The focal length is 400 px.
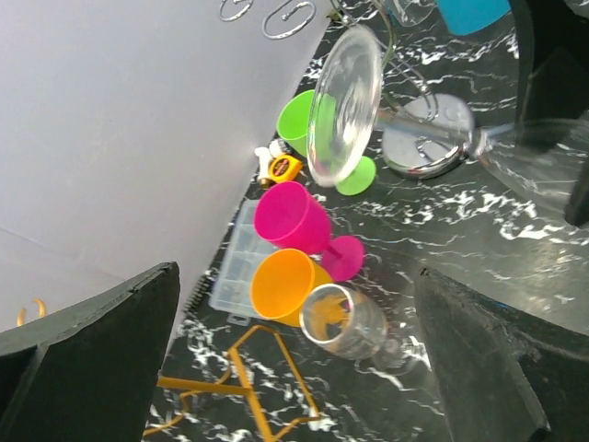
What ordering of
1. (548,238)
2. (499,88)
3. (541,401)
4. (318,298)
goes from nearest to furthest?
(541,401), (318,298), (548,238), (499,88)

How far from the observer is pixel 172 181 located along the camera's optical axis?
0.70 metres

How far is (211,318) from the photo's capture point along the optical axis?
718 millimetres

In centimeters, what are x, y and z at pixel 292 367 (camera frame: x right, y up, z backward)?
(-0.3, -21.4, -57.9)

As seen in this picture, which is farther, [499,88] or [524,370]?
[499,88]

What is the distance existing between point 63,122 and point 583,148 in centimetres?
60.9

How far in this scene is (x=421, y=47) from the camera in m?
0.71

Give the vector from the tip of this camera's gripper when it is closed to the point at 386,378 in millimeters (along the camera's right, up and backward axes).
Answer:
(116, -180, -348)

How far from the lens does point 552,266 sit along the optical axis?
1.462 feet

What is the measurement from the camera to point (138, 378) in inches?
4.49

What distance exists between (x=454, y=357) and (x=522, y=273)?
41.7 cm

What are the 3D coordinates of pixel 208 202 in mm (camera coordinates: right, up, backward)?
(-163, 36, -763)

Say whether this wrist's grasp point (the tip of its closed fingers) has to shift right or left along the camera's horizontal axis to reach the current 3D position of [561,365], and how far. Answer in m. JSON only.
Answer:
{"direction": "right", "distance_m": 0.045}

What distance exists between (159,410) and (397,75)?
0.73 metres

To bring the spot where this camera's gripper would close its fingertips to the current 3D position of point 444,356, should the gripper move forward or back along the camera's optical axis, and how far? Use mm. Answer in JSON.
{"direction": "back", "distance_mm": 32}

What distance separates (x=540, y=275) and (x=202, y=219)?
558 millimetres

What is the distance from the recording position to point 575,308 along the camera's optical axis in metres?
0.42

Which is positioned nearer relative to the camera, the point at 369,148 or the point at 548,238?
the point at 548,238

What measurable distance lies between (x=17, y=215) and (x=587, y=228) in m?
0.72

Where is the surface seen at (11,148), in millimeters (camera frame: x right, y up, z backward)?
(-374, 95, -527)

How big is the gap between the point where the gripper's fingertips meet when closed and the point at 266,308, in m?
0.32

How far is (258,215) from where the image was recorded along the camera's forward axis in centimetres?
51.8

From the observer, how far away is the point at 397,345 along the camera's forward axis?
19.88 inches

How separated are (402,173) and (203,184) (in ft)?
1.20

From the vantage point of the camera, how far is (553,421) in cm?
6.7

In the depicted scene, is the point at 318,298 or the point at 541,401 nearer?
the point at 541,401

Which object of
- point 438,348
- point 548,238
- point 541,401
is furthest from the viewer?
point 548,238
